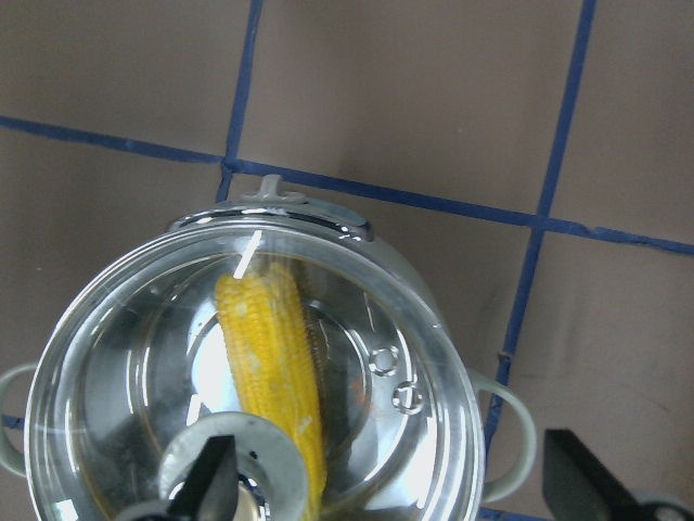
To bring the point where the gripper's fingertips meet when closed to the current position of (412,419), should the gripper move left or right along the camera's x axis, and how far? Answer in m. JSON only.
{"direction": "right", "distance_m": 0.032}

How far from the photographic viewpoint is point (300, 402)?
12.33 inches

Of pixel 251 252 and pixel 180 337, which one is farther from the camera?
pixel 180 337

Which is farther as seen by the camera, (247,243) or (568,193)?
(568,193)

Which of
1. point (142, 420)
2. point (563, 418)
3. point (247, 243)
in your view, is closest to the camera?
point (247, 243)

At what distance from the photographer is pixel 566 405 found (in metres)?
0.398

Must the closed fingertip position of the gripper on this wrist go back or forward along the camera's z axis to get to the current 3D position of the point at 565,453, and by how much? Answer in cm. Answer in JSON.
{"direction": "back", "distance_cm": 3.1}

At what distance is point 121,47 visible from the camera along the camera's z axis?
1.241ft

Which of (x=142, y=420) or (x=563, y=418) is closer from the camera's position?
(x=142, y=420)

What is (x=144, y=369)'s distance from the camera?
1.137ft

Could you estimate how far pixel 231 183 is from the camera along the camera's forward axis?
387 mm

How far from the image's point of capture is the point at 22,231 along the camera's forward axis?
0.396 metres

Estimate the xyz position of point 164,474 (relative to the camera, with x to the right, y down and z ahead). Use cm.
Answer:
(-8.3, 9.6, 22.6)

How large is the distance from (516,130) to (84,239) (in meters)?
0.343

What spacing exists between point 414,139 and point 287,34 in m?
0.122

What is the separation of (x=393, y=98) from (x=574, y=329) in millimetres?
225

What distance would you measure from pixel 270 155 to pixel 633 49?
10.97 inches

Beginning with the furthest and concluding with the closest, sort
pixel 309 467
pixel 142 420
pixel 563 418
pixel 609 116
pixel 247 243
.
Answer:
pixel 563 418 → pixel 609 116 → pixel 142 420 → pixel 309 467 → pixel 247 243

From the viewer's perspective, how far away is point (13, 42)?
38.0 cm

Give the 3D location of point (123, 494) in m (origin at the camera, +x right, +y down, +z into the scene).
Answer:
(-0.138, 0.142, 0.306)

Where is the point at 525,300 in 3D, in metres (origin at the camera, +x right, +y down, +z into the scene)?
(0.136, 0.031, 0.390)

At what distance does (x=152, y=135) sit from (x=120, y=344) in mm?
166

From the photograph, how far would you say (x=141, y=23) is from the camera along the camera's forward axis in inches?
14.80

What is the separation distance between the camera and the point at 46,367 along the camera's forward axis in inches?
10.49

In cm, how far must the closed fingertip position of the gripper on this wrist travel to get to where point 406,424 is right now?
19.9

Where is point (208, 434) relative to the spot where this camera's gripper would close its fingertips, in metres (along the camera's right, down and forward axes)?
(-0.076, 0.021, 0.069)

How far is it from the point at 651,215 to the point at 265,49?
315mm
